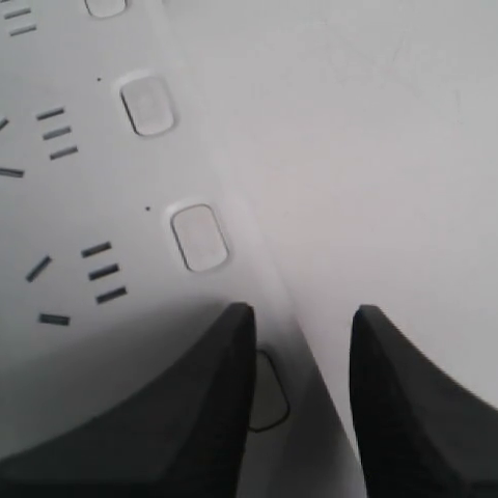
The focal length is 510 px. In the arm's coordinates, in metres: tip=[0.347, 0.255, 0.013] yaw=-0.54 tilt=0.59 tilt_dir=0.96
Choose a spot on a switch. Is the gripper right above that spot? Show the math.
Switch: pixel (269, 392)
Spot straight below the gripper: (300, 370)
Gap right in the image ≈ -0.007 m
Gap up in the image ≈ -0.005 m
Image right, in the arm's axes = (cos(yaw), sin(yaw)) = (cos(-0.54), sin(-0.54)) = (0.858, -0.514)
Image up, in the arm's axes = (-sin(yaw), cos(yaw)) = (0.514, 0.858)
Move = gap right × image right + gap up × image up = -0.007 × (0.858, -0.514) + (-0.005) × (0.514, 0.858) = (-0.009, -0.001) m
Goal = tip + move = (0.347, 0.255) + (-0.009, -0.001) = (0.338, 0.254) m
Length of the move = √((-0.009)² + (-0.001)²) = 0.009 m
Lined up (within 0.02 m)? 0.009 < 0.02, so yes
